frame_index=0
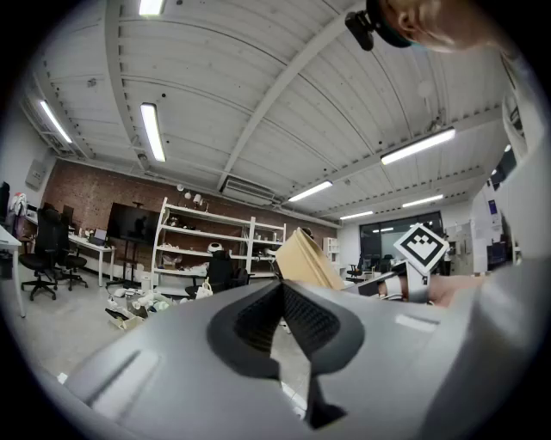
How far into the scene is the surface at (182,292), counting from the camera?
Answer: 2.13 m
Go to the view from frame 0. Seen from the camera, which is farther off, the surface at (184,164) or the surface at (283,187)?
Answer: the surface at (283,187)
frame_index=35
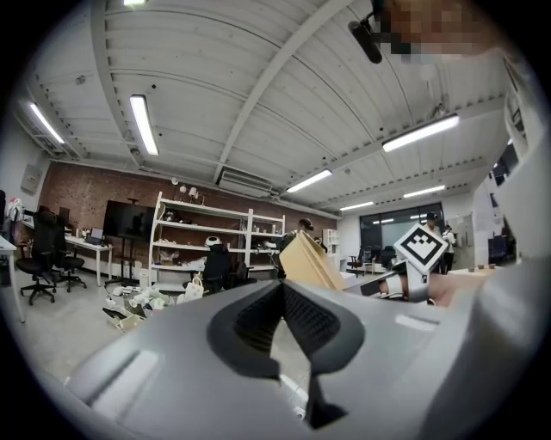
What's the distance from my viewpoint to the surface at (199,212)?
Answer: 2.74 m
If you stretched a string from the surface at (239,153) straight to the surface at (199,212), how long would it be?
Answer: 1.61 m
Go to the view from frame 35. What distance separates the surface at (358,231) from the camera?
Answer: 5.19 m
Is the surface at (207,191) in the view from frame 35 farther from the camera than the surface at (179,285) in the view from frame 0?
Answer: yes
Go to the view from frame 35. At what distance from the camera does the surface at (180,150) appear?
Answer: 2.04 m
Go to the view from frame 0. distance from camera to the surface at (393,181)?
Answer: 2.39 m
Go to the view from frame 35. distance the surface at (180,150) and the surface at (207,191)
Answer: 1.22 m
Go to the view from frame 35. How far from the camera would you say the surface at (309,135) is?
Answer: 1.79 m
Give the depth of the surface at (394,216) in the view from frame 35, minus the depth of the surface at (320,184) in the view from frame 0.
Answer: 1.82 m
